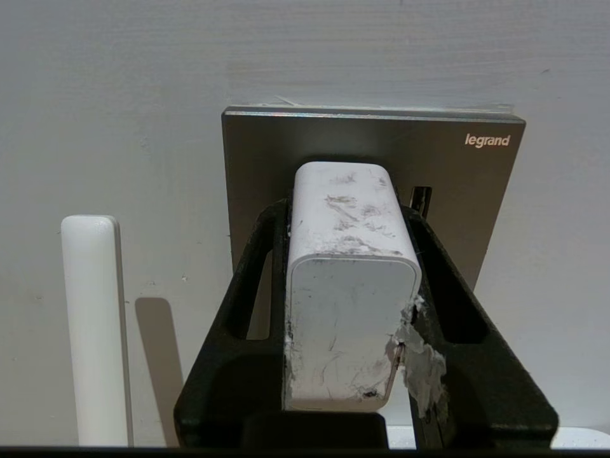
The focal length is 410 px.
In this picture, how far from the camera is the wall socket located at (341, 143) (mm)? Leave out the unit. 117
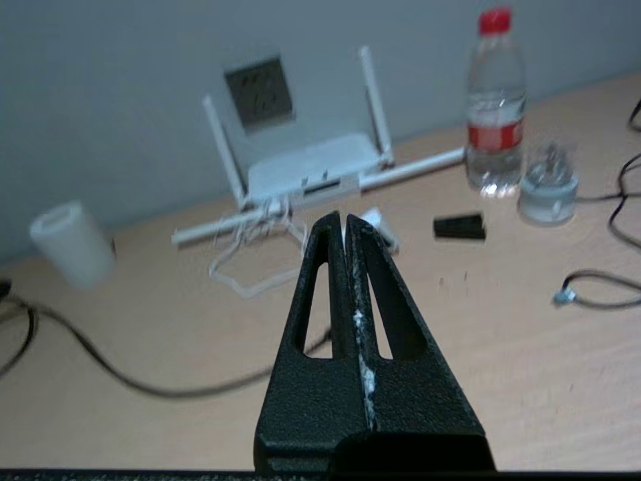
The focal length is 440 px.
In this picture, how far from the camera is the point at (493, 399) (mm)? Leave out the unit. 374
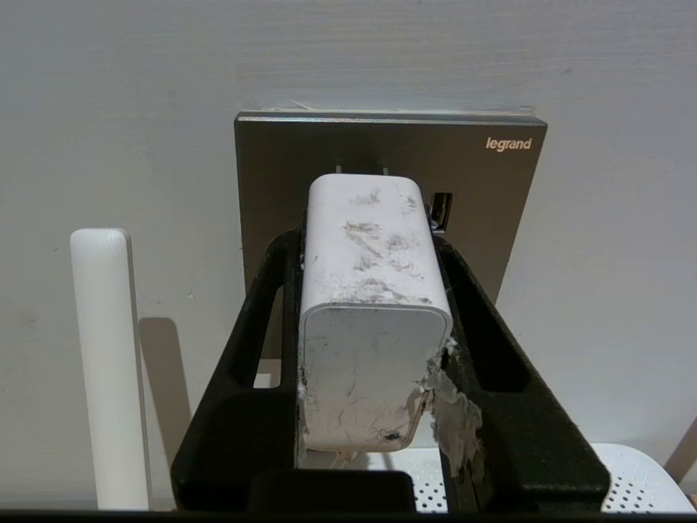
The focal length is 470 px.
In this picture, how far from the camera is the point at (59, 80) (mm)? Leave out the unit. 121
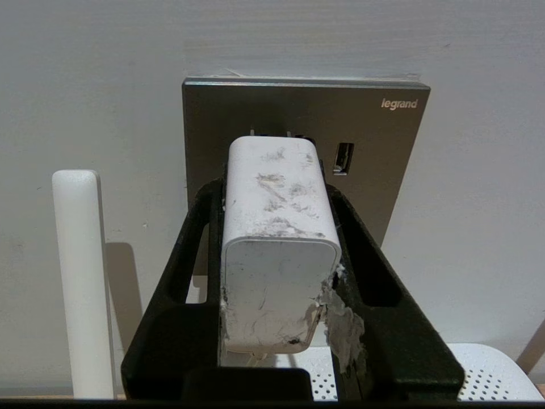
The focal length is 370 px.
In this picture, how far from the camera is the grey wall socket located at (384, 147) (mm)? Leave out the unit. 141
